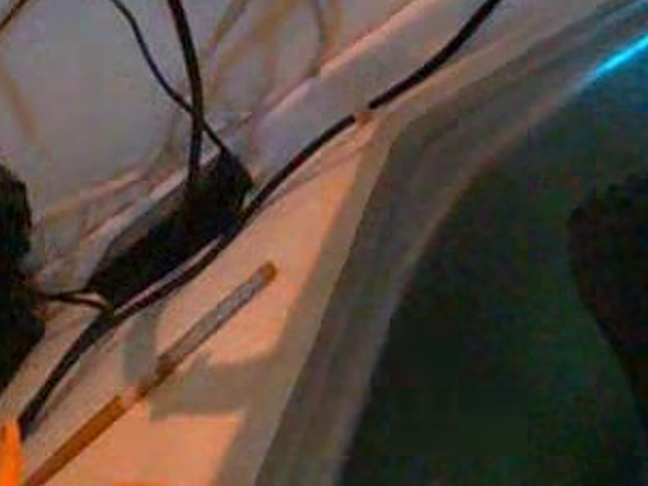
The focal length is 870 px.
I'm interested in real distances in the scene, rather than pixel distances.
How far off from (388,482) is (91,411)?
254 mm

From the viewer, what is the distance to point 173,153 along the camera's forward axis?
23.08 inches

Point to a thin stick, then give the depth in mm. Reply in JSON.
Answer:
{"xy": [153, 379], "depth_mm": 458}

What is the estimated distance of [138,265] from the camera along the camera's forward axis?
22.82 inches

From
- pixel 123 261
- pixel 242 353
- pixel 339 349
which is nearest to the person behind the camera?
pixel 339 349

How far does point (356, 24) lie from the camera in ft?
1.611

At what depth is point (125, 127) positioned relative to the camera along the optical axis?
585 mm

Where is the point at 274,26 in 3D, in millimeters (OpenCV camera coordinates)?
(-30, -131, 504)

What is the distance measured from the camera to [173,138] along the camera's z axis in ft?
1.893

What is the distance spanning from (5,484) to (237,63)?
29.8 cm

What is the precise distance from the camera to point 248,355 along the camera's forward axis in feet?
1.307

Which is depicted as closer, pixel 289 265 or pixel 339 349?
pixel 339 349

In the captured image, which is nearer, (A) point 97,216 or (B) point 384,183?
(B) point 384,183

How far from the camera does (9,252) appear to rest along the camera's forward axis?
0.303 ft

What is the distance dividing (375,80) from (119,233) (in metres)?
0.250

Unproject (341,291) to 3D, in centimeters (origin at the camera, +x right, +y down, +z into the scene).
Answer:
(0.7, 1.9, 37.3)

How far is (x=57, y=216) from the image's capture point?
2.206 feet

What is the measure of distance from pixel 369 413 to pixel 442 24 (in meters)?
0.242
